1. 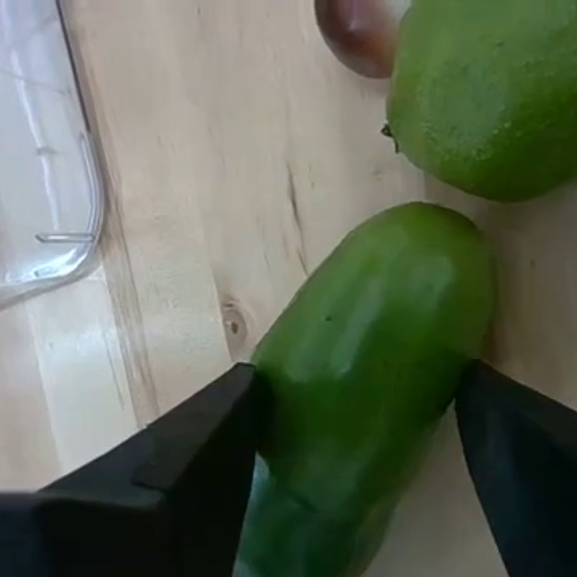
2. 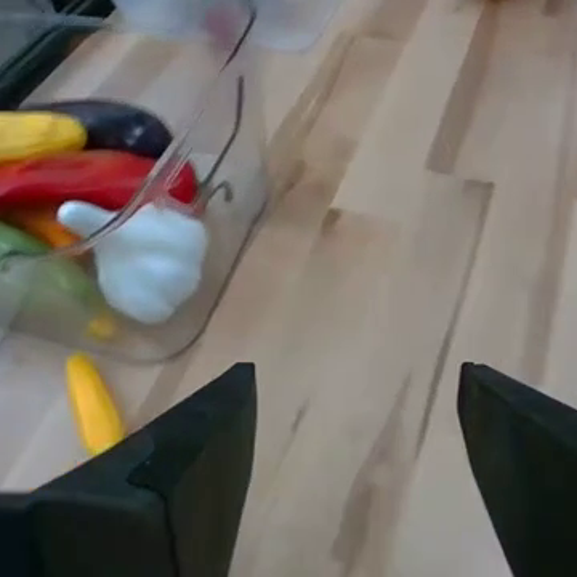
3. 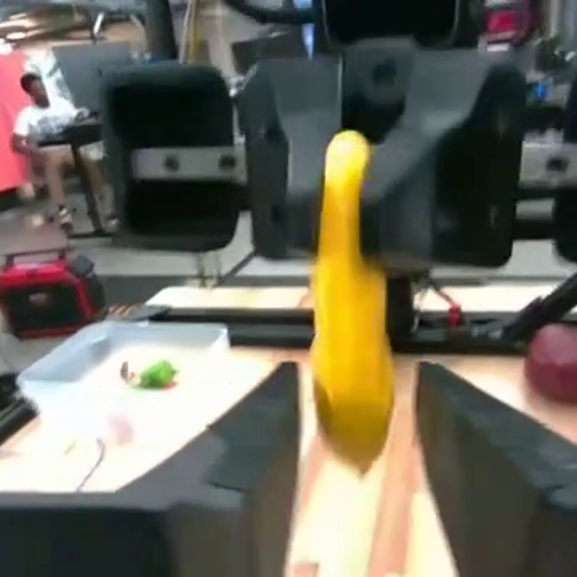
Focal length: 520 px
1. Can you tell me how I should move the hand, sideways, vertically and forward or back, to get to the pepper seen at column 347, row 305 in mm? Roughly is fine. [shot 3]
Left by 4 millimetres / up by 19 millimetres / back by 4 millimetres
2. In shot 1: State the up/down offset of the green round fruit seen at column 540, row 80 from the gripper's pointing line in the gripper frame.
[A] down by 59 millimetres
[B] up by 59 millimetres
B
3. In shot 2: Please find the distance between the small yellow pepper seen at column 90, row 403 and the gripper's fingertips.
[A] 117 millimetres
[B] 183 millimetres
B
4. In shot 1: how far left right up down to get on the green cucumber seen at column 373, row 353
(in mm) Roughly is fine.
Right by 1 millimetre / up by 12 millimetres
